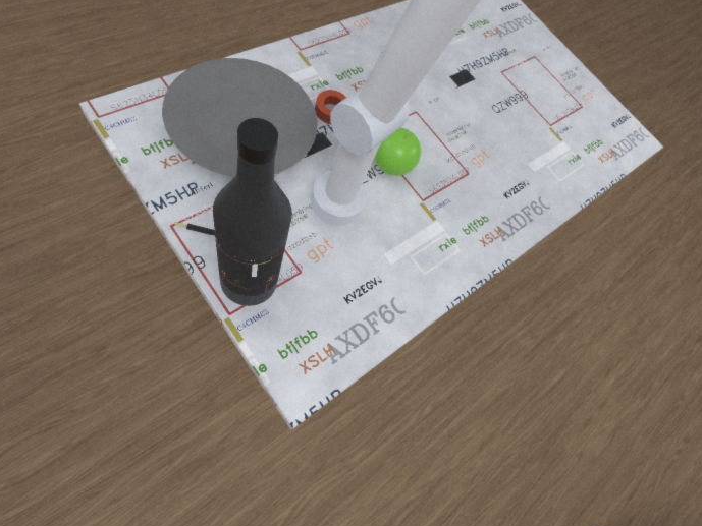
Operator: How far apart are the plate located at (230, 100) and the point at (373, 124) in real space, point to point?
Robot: 33.8 centimeters.
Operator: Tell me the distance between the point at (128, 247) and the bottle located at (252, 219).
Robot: 95.0 centimeters.
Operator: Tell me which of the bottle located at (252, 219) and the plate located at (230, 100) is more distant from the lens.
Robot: The plate.
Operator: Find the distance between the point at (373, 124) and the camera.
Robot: 46.6 centimeters.
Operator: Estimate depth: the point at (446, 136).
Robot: 78.4 centimeters.
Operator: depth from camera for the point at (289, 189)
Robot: 66.5 centimeters.
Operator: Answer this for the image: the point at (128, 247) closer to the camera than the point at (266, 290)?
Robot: No.
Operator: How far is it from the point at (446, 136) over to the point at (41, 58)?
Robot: 133.1 centimeters.
